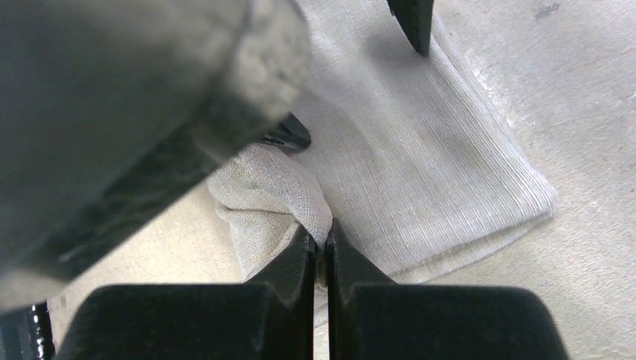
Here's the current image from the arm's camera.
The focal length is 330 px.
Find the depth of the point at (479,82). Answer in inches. About 6 in.
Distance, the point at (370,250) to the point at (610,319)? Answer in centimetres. Best guess: 9 cm.
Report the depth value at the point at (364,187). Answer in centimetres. Approximately 16 cm.
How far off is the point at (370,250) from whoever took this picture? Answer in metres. Looks like 0.15 m.
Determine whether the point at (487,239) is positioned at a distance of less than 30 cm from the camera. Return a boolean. True
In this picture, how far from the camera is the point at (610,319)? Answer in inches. 5 in, roughly.
